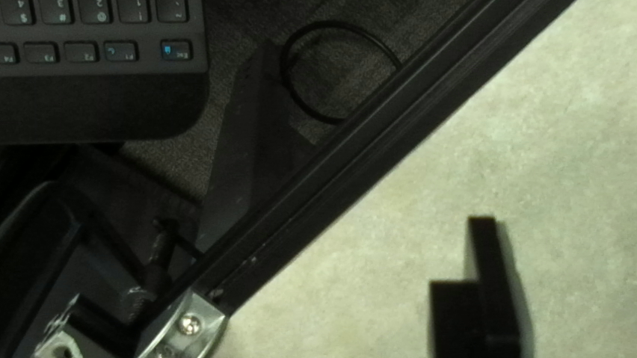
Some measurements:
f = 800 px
Looking at the spot at (590,236) and the spot at (93,126), the camera sits closer to the spot at (590,236).
Measured from the camera, the farther of the black frame rail at (419,73) and the spot at (387,40) is the spot at (387,40).
From the viewpoint of this photo, the spot at (403,167) is 284 mm away.
The estimated depth of the spot at (533,220) from the camera is 293 mm.
